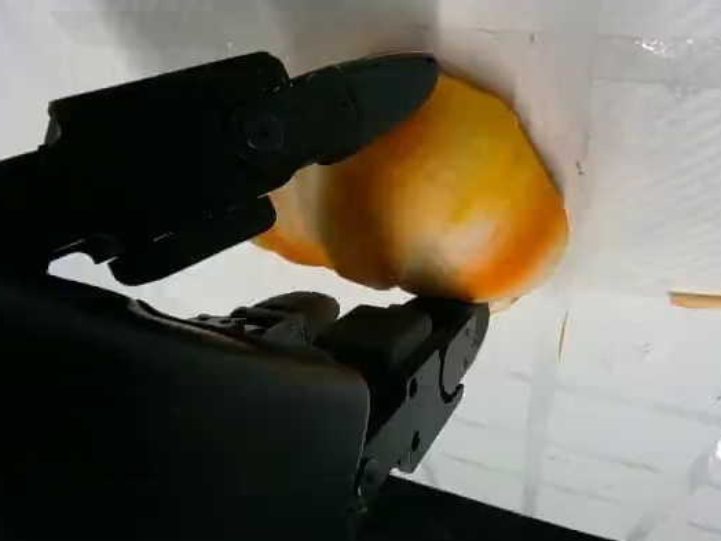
In camera coordinates, the spot at pixel (668, 390) has a depth of 229 mm.
In camera coordinates, the spot at pixel (544, 2) has a depth of 117 mm.
In camera coordinates, the spot at pixel (498, 134) has a depth of 126 mm.
In camera coordinates, the spot at pixel (608, 288) has a depth of 187 mm.
In camera coordinates, the spot at pixel (705, 351) has a depth of 197 mm.
